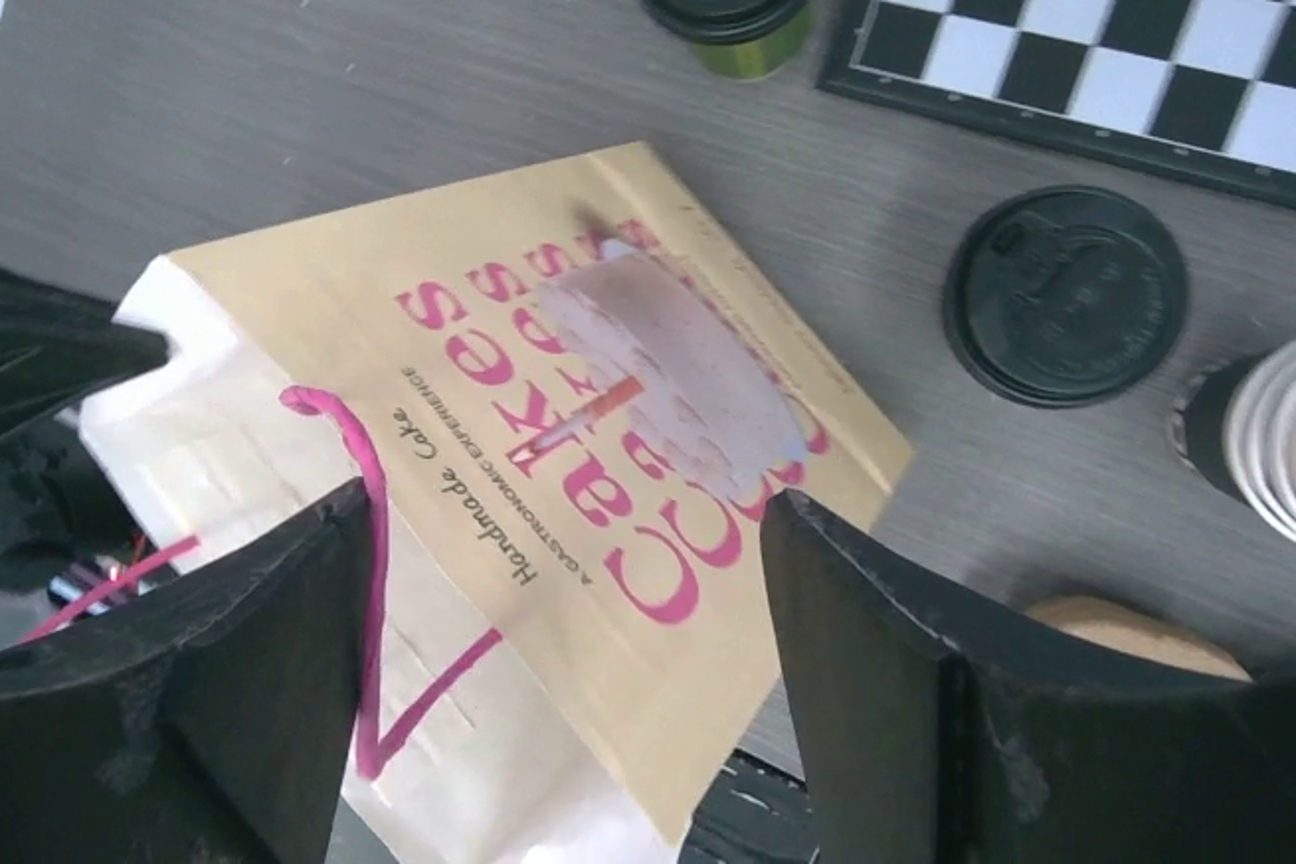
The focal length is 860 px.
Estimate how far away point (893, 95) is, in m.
0.440
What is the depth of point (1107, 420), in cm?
43.7
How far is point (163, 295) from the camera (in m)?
0.281
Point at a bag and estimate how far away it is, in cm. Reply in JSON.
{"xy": [572, 592], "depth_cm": 23.5}
